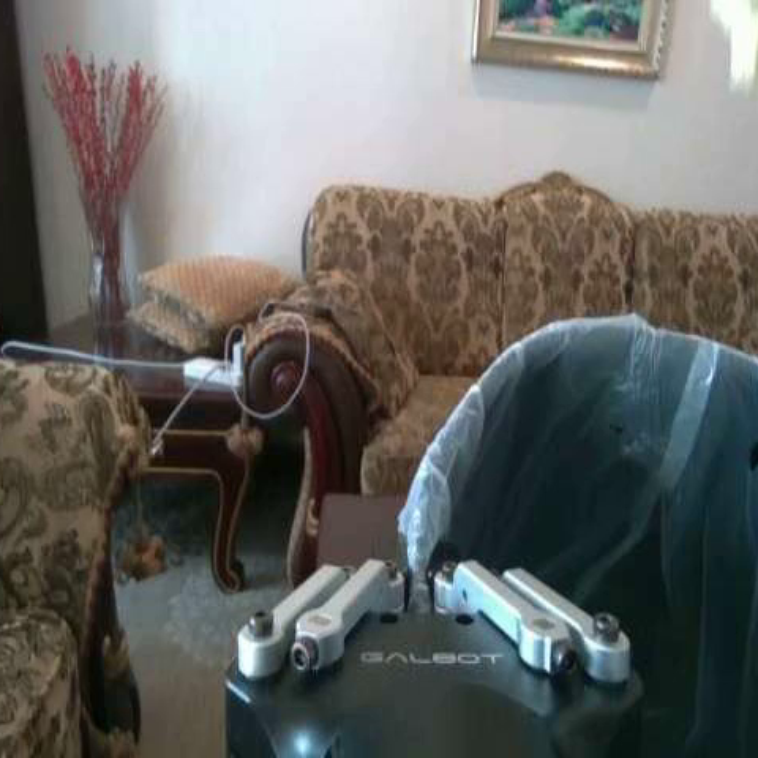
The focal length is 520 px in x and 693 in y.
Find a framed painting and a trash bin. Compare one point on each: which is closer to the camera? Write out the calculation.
Framed painting: pixel (583, 35), depth ≈ 214.8 cm
Trash bin: pixel (675, 482), depth ≈ 24.7 cm
Compare the depths: 24.7 < 214.8
Closer: trash bin
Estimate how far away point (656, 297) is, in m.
2.03
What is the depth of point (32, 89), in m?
2.05
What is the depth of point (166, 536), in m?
1.76
